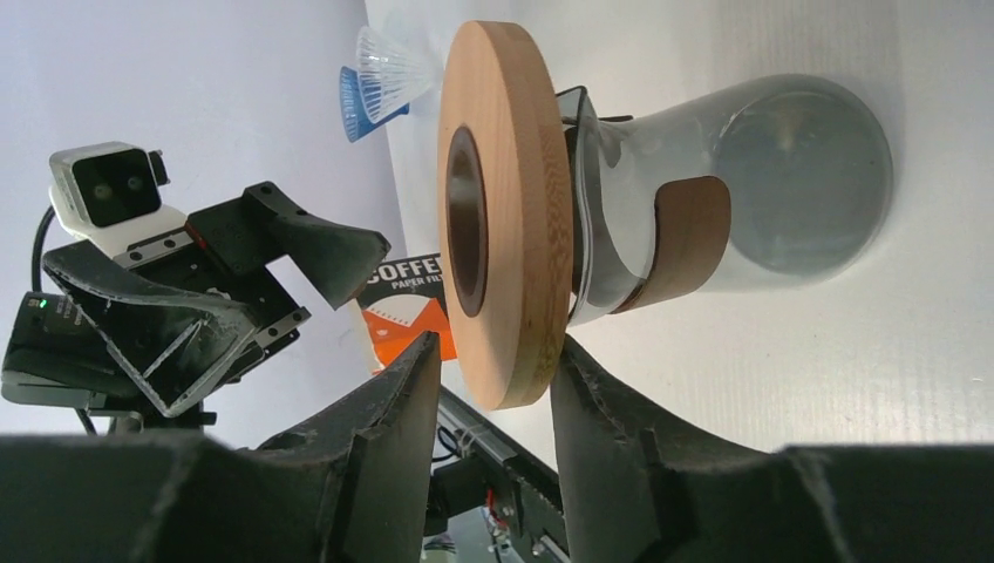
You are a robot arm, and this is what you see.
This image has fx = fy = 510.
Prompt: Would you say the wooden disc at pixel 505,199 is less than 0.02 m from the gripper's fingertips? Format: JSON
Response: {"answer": false}

